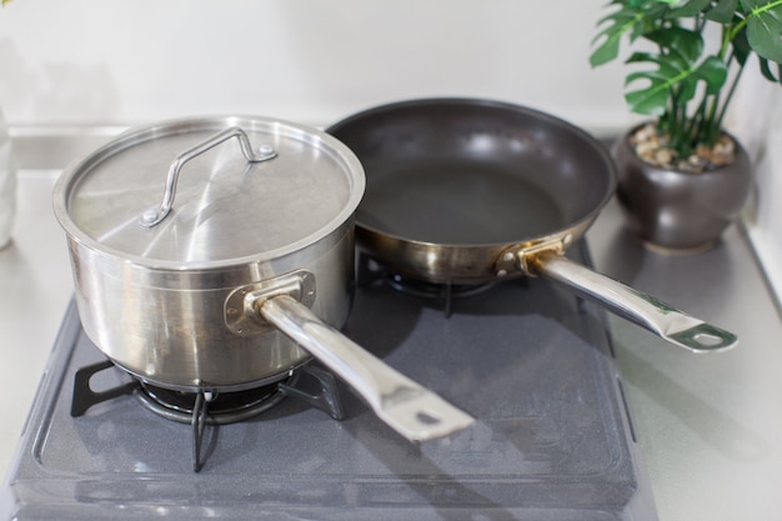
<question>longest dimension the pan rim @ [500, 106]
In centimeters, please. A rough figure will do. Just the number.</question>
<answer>24</answer>
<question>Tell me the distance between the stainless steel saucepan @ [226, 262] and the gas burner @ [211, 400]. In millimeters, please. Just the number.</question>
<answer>138</answer>
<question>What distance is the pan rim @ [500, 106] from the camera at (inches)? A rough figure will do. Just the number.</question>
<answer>42</answer>
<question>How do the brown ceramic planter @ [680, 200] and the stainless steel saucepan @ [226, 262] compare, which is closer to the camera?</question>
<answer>stainless steel saucepan</answer>
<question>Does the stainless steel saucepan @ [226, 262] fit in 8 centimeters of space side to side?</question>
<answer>No.</answer>
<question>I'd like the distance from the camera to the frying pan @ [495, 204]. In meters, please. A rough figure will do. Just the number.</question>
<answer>1.03</answer>
